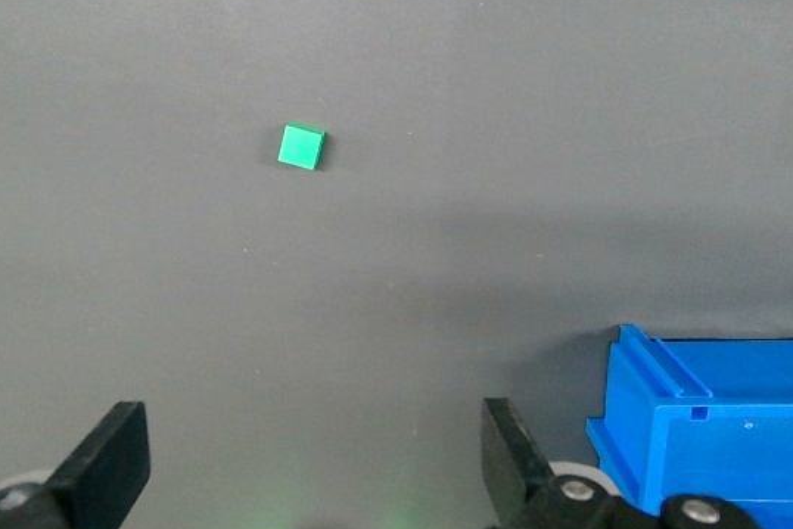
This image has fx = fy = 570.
How broad is the green cube? Round it. Answer: 4 cm.
